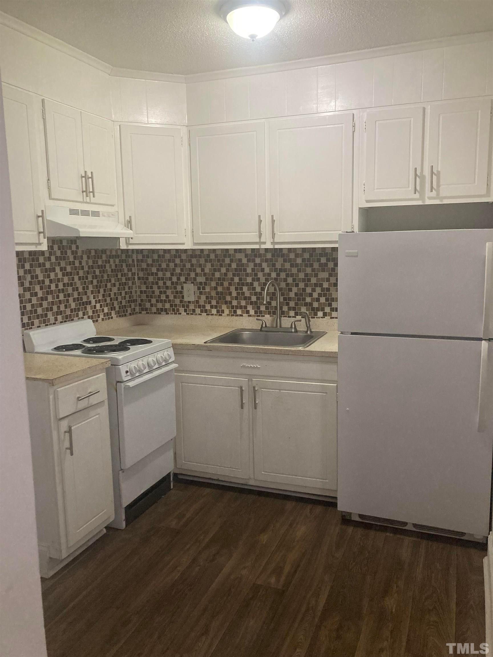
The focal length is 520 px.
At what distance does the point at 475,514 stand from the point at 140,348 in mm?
1871

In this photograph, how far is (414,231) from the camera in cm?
245

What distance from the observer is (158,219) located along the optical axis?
10.7 ft

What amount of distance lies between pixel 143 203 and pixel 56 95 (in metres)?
0.78

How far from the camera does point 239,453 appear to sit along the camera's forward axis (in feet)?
10.2

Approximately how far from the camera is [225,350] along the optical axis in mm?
3016

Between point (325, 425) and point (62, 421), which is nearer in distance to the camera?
point (62, 421)

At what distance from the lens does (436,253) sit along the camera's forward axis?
8.00 ft

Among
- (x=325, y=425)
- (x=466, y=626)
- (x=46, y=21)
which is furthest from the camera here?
(x=325, y=425)

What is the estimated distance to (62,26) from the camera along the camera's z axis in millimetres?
2467

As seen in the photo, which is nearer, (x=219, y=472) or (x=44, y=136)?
(x=44, y=136)

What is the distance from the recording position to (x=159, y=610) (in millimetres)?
2150

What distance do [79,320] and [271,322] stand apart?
1.24m

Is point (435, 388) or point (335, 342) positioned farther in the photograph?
point (335, 342)

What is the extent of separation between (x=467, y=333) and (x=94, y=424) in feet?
5.98

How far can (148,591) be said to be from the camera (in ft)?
7.44

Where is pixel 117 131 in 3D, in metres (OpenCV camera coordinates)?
(-0.78, -1.18, 3.13)

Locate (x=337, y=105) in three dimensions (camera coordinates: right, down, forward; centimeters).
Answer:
(51, -125, 292)

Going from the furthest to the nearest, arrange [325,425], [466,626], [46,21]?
[325,425] > [46,21] > [466,626]

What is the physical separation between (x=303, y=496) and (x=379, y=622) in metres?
1.05

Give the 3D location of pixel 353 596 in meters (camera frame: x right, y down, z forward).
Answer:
(0.45, 1.13, 2.21)

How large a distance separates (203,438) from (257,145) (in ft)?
5.87

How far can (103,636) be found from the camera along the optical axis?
6.57ft
